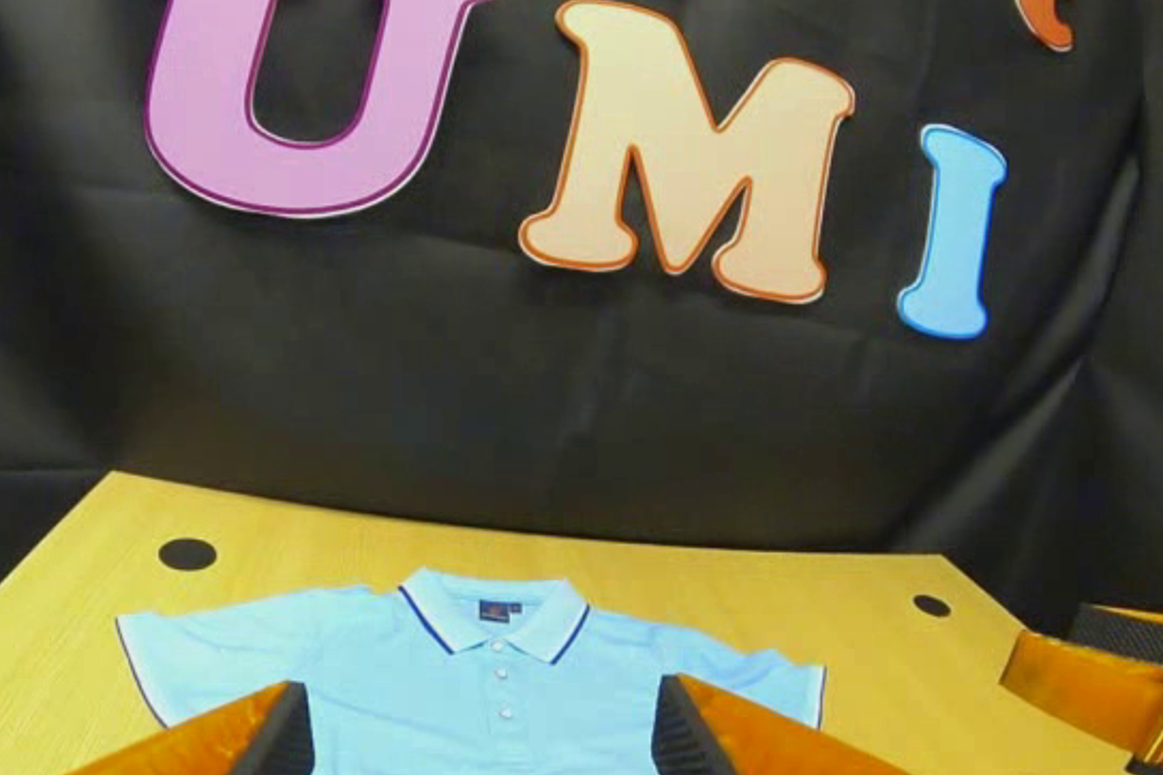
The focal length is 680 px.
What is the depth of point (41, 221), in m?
0.518
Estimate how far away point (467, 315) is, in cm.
60.4
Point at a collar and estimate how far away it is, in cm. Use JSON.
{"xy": [442, 598], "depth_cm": 54.3}
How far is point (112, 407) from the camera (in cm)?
60.2
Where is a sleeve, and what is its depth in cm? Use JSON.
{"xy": [204, 656], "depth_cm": 42.9}
